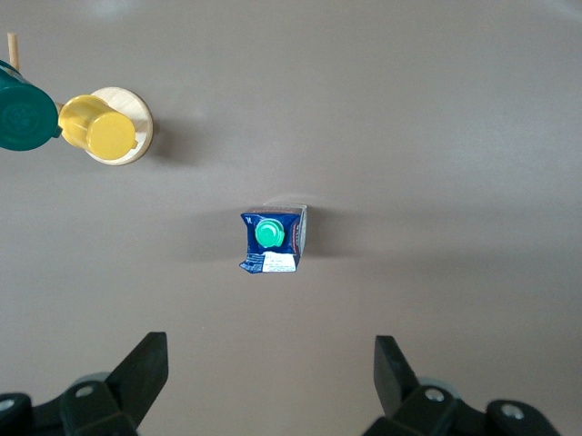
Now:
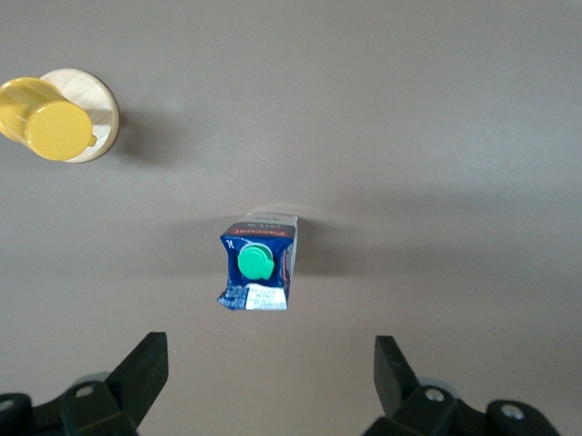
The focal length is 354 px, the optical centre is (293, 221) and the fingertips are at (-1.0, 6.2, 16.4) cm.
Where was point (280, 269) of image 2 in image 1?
[290, 239]
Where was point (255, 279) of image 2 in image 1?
[270, 247]
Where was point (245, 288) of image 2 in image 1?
[261, 255]
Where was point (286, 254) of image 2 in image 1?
[296, 231]
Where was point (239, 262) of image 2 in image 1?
[256, 233]
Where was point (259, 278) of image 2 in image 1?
[272, 246]
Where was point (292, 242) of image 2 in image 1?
[300, 219]
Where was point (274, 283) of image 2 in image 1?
[285, 250]
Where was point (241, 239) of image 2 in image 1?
[257, 216]
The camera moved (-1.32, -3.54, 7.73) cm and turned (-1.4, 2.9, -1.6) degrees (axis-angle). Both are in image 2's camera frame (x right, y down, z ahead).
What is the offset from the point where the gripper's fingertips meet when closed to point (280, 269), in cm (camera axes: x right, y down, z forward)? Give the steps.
Same point in image 1: (290, 239)
Lens distortion: small
Without the rotation = (290, 239) rotated by (1.4, -2.9, 1.6) degrees = (272, 230)
Disparity in y = 230 - 269 = -39 px
Pixels from centre = 230 - 221 = 9 px
Depth = (focal length · move down - pixels from centre · move ahead) / disparity = (354 · (-3.54) - 9 · 7.73) / (-39) = (-1253.16 - 69.57) / (-39) = -1322.73 / (-39) = 33.9 cm
Right of the camera = (x - centre x) · depth / focal length = (280 - 293) · 33.9 / 354 = -1.2 cm
Down from the camera = (y - centre y) · depth / focal length = (269 - 221) · 33.9 / 354 = 4.6 cm
From the fingertips = (right, down, depth) - fingertips = (-1.2, 4.6, 33.9) - (-1.0, 6.2, 16.4) = (-0.2, -1.6, 17.5) cm
Between the fingers? no
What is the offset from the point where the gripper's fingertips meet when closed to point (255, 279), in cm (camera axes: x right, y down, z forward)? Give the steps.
Same point in image 1: (270, 247)
Lens distortion: small
Without the rotation = (270, 247) rotated by (1.4, -2.9, 1.6) degrees = (251, 238)
Disparity in y = 238 - 279 = -41 px
Pixels from centre = 238 - 221 = 17 px
Depth = (focal length · move down - pixels from centre · move ahead) / disparity = (354 · (-3.54) - 17 · 7.73) / (-41) = (-1253.16 - 131.41) / (-41) = -1384.57 / (-41) = 33.8 cm
Right of the camera = (x - centre x) · depth / focal length = (255 - 293) · 33.8 / 354 = -3.6 cm
Down from the camera = (y - centre y) · depth / focal length = (279 - 221) · 33.8 / 354 = 5.5 cm
From the fingertips = (right, down, depth) - fingertips = (-3.6, 5.5, 33.8) - (-1.0, 6.2, 16.4) = (-2.6, -0.7, 17.4) cm
Between the fingers? no
